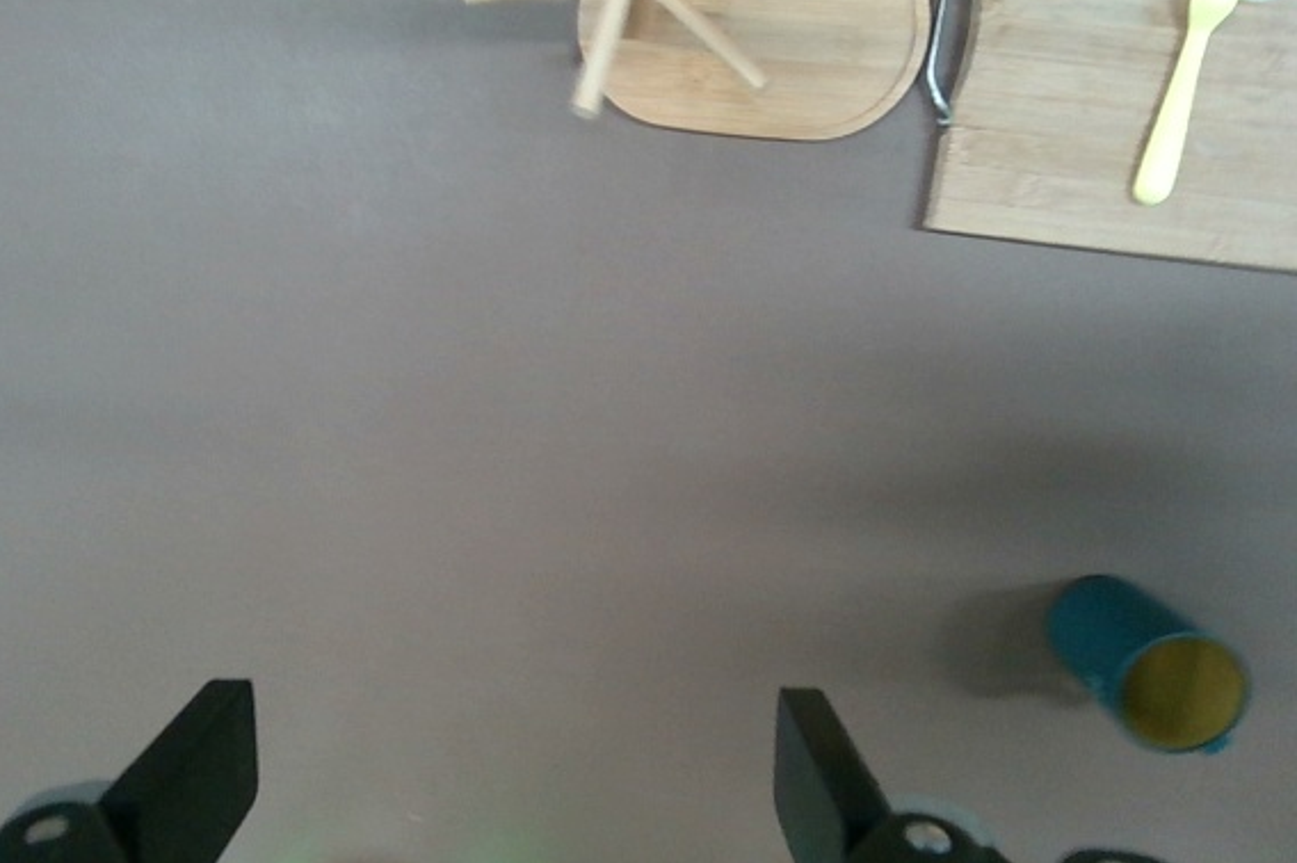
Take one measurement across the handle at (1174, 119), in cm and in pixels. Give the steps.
Actual size ~ 10.5 cm
Endpoints: (1146, 204), (1203, 33)
Size in the image = sqrt((1203 - 1146)**2 + (204 - 33)**2) = 180 px
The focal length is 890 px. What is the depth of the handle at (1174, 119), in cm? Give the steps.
Depth = focal length * actual size / size in the image = 890 * 10.5 / 180 = 51.9 cm
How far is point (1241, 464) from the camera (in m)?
0.611
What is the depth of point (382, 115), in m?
0.585
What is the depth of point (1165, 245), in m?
0.569
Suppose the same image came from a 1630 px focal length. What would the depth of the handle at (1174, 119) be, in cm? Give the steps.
Depth = focal length * actual size / size in the image = 1630 * 10.5 / 180 = 95.1 cm
